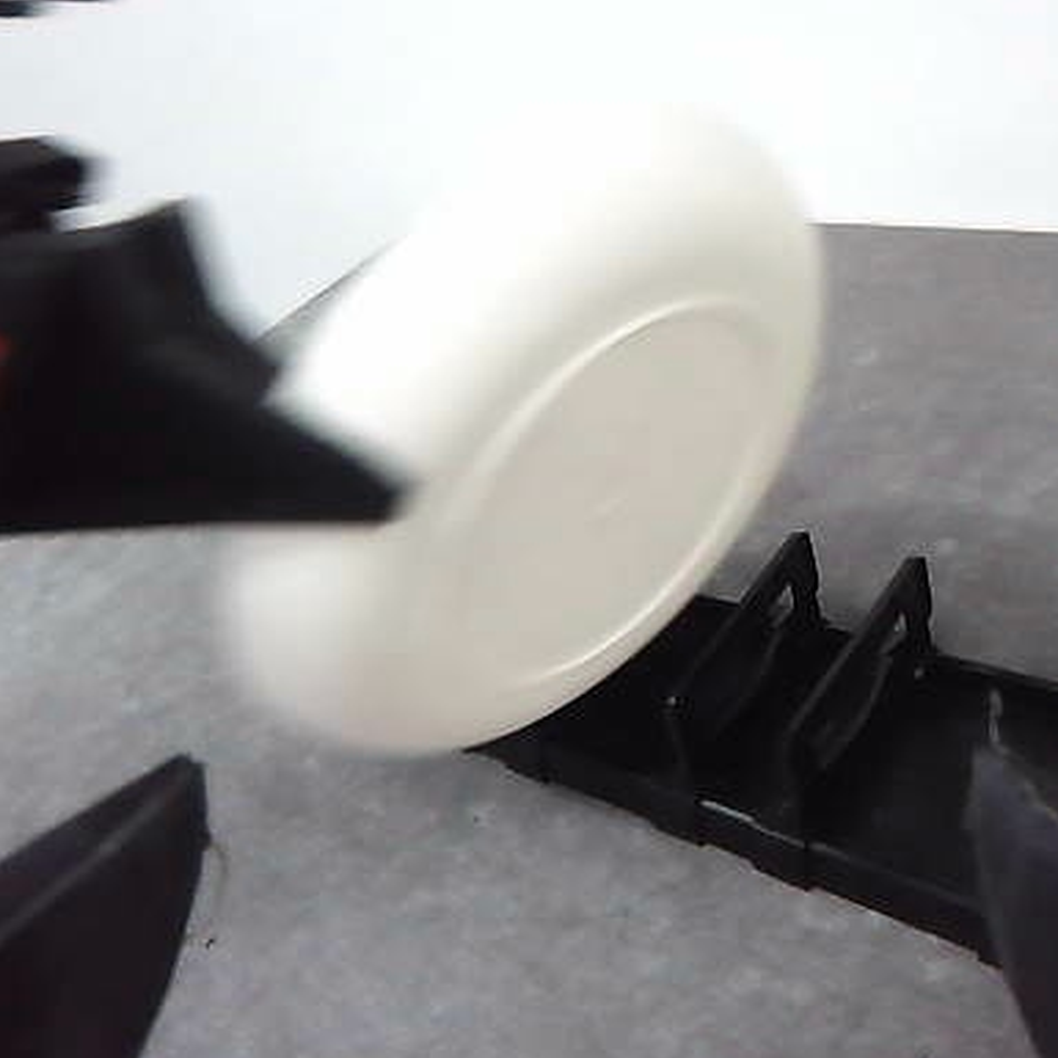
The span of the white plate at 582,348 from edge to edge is 19.4 cm.
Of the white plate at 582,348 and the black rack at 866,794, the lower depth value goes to the white plate.
